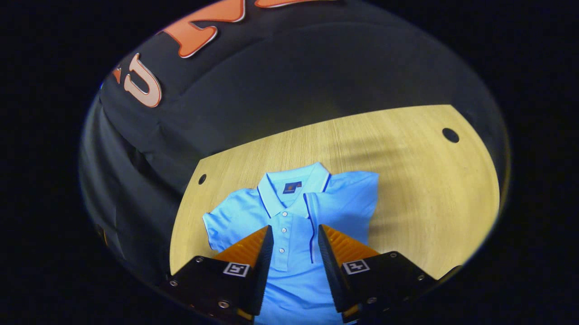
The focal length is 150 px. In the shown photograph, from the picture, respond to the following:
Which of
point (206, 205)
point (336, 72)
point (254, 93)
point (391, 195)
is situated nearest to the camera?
point (391, 195)

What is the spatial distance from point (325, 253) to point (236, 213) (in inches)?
9.91

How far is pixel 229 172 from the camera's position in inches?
17.16

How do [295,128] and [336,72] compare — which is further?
[295,128]

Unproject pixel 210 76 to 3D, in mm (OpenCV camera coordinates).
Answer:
(-182, -232, 231)

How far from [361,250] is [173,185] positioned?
87.3cm

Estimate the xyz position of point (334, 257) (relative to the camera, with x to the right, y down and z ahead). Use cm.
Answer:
(3.2, 7.5, 8.2)

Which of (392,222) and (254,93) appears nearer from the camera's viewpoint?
(392,222)

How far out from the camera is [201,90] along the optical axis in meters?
0.27

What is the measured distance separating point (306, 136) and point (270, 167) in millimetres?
133

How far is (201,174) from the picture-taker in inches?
20.69

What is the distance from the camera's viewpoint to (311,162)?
321mm

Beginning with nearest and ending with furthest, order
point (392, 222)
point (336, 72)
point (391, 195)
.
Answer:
point (392, 222) → point (391, 195) → point (336, 72)

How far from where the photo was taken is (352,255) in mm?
80

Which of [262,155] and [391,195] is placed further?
[262,155]

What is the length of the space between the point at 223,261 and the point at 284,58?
0.34m

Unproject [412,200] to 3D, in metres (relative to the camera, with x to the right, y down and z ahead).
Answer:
(0.203, 0.064, 0.172)

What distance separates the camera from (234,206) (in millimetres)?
313

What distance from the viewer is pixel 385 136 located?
0.27m

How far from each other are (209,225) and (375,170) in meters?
0.42

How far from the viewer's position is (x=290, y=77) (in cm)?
24.9

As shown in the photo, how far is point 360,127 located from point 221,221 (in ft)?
1.43

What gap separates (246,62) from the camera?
0.21 m
